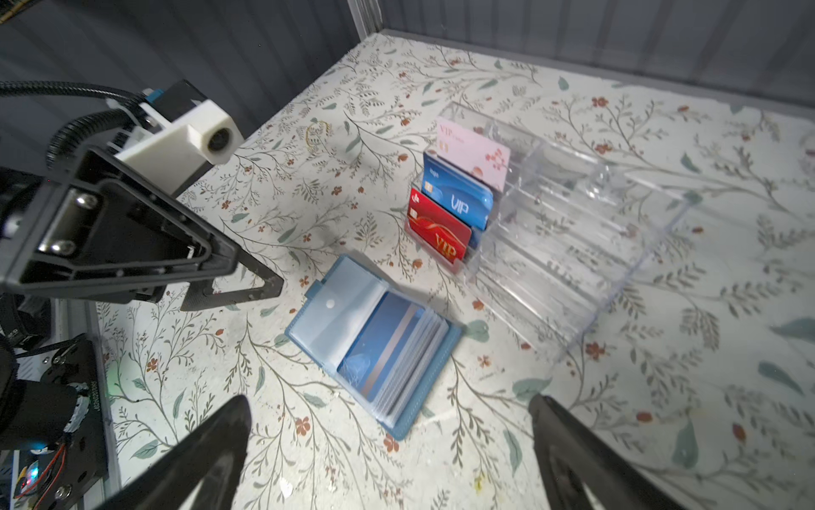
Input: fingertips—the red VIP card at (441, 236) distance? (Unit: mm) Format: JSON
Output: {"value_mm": 218}
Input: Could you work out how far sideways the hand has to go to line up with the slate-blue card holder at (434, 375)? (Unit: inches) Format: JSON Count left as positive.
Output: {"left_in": -1.5}
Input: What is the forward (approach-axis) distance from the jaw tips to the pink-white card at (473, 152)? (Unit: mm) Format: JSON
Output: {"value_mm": 211}
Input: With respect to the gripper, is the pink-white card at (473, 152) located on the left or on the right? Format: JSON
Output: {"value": "right"}
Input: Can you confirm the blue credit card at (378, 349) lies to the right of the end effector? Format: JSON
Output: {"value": false}
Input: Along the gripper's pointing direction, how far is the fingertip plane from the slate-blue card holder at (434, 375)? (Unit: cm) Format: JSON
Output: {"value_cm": 11.5}
